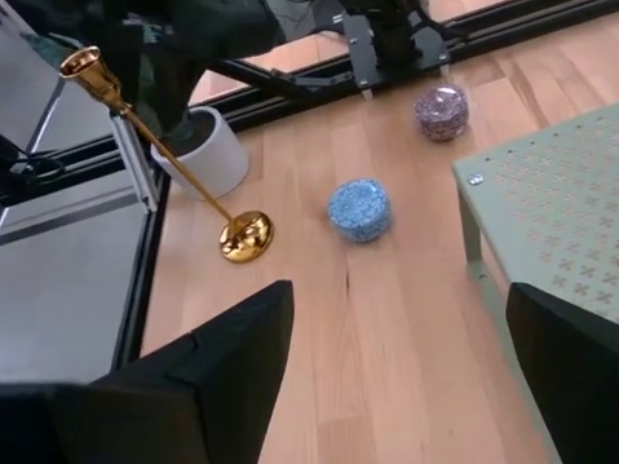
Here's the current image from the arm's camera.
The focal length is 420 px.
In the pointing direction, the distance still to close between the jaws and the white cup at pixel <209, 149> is 39.2 centimetres.
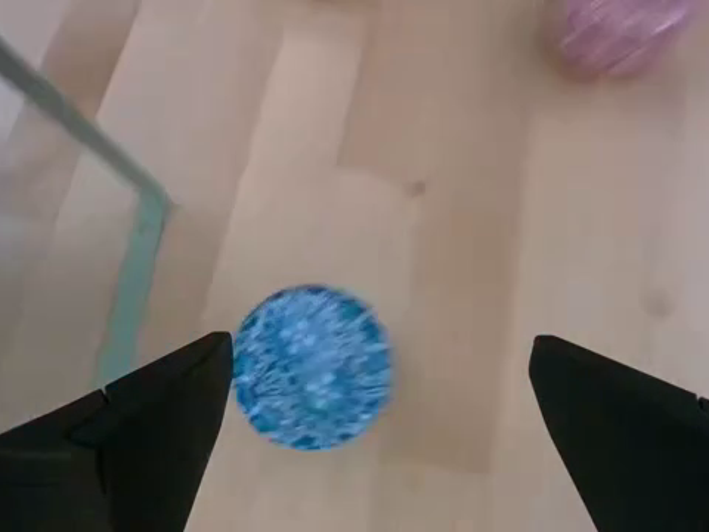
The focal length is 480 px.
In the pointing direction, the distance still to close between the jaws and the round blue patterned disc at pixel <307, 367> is 6.0 centimetres.
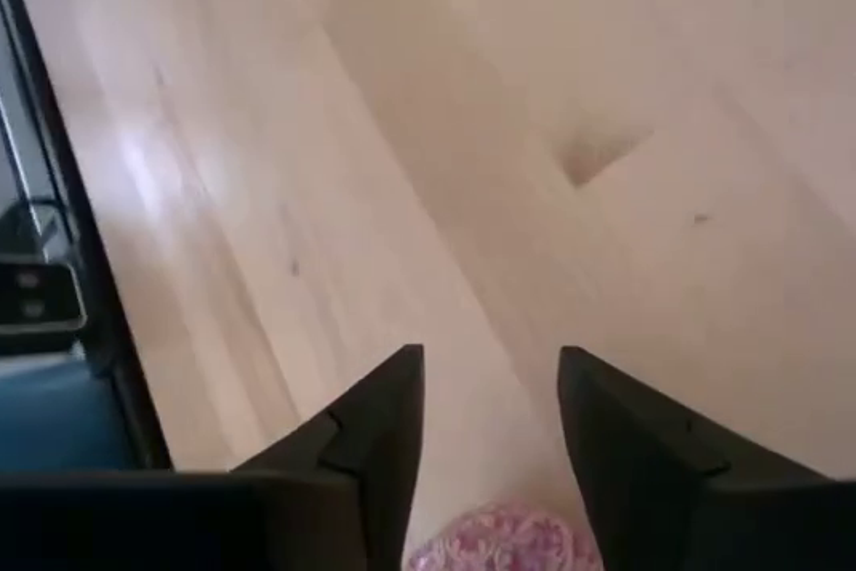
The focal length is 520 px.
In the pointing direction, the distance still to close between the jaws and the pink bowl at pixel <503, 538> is 2.7 centimetres.
